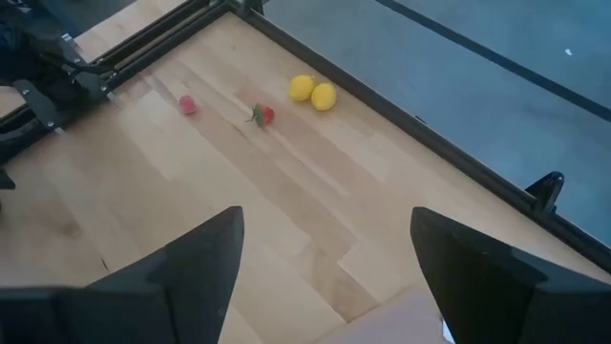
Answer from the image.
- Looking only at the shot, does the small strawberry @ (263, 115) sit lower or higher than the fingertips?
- The small strawberry @ (263, 115) is higher in the shot.
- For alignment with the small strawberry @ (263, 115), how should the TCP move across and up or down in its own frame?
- It's 83 millimetres to the left and 41 millimetres down.
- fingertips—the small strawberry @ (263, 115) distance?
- 447 millimetres in a straight line.
